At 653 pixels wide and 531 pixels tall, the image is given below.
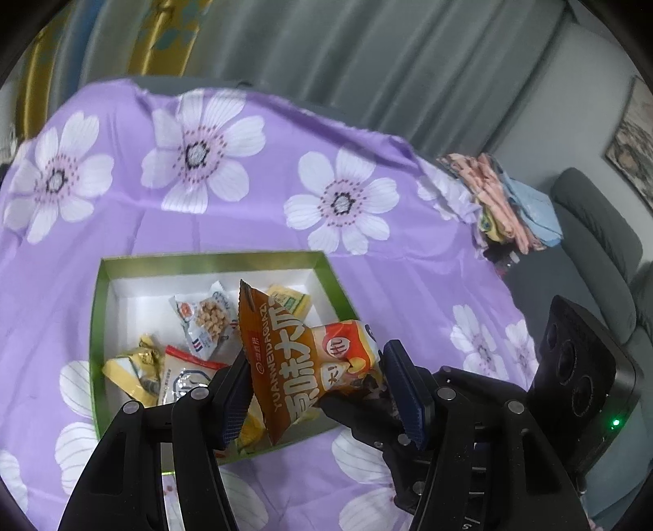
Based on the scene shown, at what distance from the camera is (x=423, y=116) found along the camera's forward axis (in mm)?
844

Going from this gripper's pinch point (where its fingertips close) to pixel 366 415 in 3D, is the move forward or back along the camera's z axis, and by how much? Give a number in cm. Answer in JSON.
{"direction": "back", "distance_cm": 2.0}

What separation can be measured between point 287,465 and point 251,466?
0.037 m

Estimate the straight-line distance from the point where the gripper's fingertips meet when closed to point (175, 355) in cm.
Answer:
15.3

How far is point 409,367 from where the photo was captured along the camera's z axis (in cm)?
9.3

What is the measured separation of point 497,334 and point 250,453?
0.659 metres

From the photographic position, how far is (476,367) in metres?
0.408

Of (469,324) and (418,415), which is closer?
(418,415)

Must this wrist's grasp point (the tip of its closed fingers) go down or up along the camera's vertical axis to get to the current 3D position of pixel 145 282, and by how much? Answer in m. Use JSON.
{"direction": "up", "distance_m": 0.030}

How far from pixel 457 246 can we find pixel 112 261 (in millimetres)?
706

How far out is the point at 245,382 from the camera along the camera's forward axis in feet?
0.299

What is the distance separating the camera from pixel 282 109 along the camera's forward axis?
1.184 ft

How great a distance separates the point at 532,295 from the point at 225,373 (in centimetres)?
86.8

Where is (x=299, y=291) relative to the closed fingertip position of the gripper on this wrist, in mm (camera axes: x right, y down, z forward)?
(-32, -18, 194)

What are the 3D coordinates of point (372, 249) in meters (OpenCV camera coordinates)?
(0.097, -0.059, 0.492)

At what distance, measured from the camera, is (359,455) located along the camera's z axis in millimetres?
231

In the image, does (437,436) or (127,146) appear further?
(127,146)

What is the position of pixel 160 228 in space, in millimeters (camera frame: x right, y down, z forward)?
(-249, -76, 317)

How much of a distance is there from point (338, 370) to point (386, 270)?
0.387 metres

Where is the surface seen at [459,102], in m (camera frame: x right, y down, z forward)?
(0.629, -0.821, 0.829)

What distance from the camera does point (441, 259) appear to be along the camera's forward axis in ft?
1.883

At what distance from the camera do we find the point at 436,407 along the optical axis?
72mm

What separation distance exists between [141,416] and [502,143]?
166.7 cm

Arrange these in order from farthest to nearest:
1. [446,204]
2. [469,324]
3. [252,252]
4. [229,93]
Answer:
1. [446,204]
2. [469,324]
3. [229,93]
4. [252,252]

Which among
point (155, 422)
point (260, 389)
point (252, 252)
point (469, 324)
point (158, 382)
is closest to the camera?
point (155, 422)

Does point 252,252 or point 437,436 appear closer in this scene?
point 437,436

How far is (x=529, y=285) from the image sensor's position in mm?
609
